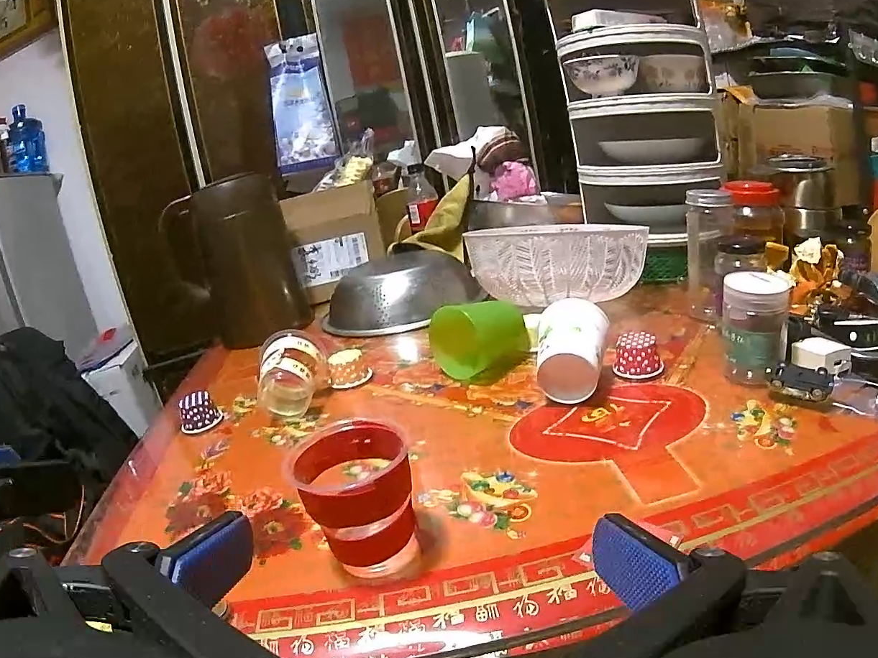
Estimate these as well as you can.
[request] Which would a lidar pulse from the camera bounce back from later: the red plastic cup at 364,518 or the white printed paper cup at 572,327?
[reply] the white printed paper cup
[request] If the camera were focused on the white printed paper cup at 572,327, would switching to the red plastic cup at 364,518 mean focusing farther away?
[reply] no
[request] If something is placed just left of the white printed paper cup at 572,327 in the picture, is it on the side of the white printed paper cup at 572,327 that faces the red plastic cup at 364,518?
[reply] yes
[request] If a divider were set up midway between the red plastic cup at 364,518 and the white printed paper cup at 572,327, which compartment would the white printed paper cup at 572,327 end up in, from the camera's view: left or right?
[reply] right
